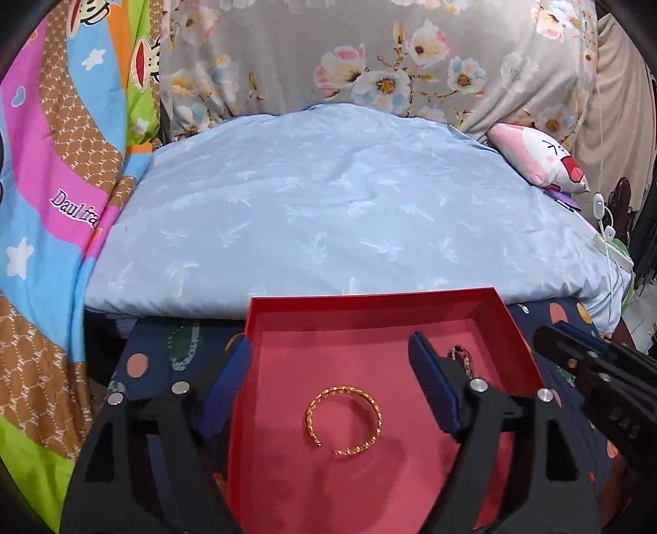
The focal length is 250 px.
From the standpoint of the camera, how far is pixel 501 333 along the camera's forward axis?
0.665ft

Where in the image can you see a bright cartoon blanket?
(49, 206)

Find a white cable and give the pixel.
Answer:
(607, 250)

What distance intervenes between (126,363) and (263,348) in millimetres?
163

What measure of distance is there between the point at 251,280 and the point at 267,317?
43 millimetres

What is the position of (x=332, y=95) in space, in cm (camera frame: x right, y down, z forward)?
(1.6, -62.1, 75.9)

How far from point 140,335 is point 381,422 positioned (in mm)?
265

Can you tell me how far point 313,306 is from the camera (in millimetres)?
215

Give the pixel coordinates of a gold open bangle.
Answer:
(343, 419)

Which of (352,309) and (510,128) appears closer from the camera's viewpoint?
(352,309)

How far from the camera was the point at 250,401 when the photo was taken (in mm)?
168

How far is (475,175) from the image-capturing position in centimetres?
54.8

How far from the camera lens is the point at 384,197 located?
37.9 centimetres

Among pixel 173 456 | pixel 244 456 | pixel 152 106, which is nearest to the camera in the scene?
pixel 173 456

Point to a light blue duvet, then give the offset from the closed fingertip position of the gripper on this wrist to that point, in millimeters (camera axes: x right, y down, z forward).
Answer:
(329, 206), offset (1, -121, 218)

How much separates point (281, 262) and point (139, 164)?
478 millimetres

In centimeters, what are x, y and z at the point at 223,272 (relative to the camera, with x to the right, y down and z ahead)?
(-10.7, 0.6, 24.3)

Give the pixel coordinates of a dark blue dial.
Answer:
[462,357]

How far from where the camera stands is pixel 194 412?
0.064m

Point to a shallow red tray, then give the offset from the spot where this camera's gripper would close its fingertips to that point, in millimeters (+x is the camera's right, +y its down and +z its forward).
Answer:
[370,321], offset (40, 16, 103)

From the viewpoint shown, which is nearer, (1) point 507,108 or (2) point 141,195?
(2) point 141,195

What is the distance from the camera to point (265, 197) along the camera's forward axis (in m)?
0.358

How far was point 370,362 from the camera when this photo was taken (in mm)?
216
